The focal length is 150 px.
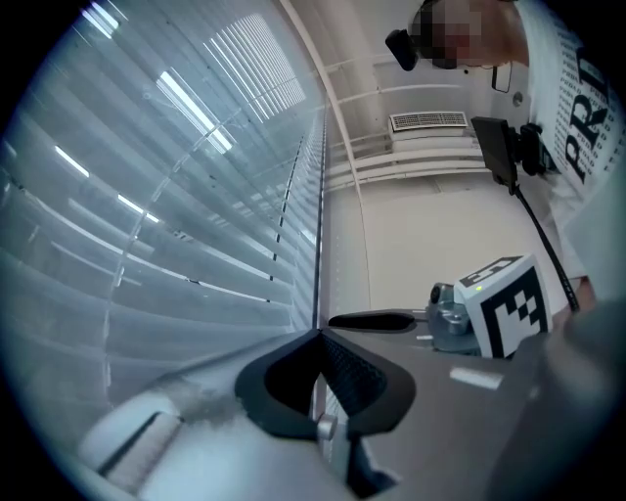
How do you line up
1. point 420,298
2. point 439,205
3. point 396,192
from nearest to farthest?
1. point 420,298
2. point 439,205
3. point 396,192

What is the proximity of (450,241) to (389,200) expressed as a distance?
942 mm

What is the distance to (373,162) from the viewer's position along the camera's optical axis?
150.6 cm

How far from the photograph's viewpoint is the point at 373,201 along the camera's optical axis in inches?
76.22

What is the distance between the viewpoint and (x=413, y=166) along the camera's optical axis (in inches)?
57.98

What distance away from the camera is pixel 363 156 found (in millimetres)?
1883

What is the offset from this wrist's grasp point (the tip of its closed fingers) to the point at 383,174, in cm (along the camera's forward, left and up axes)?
(151.3, -84.0, 102.4)

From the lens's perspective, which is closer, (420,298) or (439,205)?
(420,298)

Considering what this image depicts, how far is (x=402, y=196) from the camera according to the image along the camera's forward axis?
5.956ft

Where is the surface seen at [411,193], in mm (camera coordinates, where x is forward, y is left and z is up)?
(1789, -1344, 834)

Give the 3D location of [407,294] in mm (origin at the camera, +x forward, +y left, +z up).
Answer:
(1324, -923, -423)

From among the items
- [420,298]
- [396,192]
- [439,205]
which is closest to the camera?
[420,298]

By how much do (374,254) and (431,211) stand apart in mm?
998

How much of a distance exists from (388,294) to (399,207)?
1.139m

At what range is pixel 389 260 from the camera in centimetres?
152.2

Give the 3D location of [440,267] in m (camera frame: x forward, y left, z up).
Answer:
(1.305, -1.339, -0.165)

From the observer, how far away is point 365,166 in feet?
5.281

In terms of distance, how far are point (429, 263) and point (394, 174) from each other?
3.788 ft

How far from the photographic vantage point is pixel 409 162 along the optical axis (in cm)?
149.0

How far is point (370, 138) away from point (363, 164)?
58.4 cm

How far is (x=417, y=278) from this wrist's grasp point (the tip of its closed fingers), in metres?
1.638

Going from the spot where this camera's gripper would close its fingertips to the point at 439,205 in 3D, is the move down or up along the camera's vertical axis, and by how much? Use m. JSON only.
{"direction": "up", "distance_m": 0.667}

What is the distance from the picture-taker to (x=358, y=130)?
5.788ft

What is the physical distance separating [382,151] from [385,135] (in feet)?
0.750

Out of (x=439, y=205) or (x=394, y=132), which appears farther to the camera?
(x=439, y=205)
